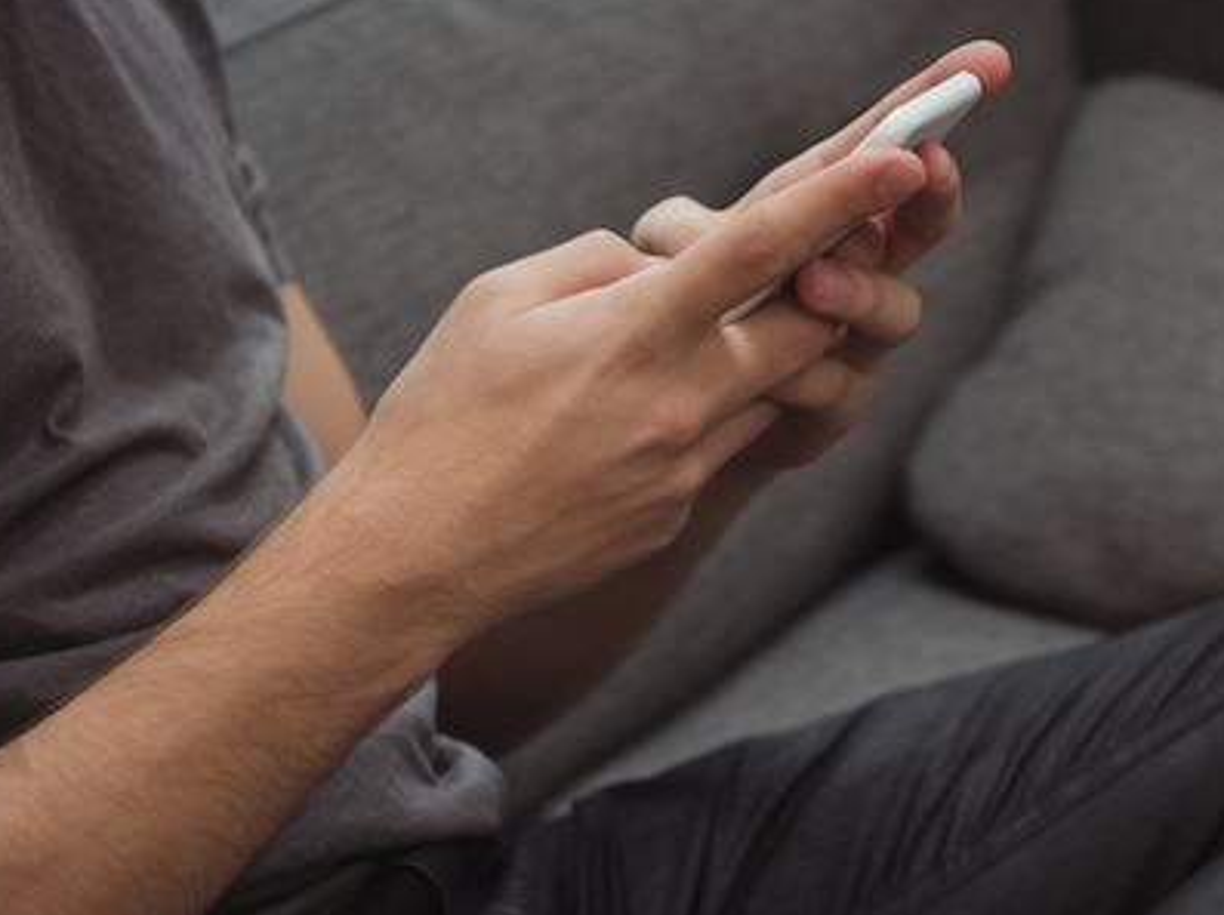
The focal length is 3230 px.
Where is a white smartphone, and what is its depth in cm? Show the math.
Position in the image: (898, 134)
Endpoints: (732, 321), (966, 72)
Span in pixels = √((966 - 732)² + (321 - 72)²) = 342 px
True span ≈ 12.0 cm
Distance from the camera = focal length · true span / span in pixels = 3230 · 12.0 / 342 = 113.3 cm
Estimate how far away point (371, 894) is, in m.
1.214
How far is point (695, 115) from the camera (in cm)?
165.7
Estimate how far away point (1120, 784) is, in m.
1.291
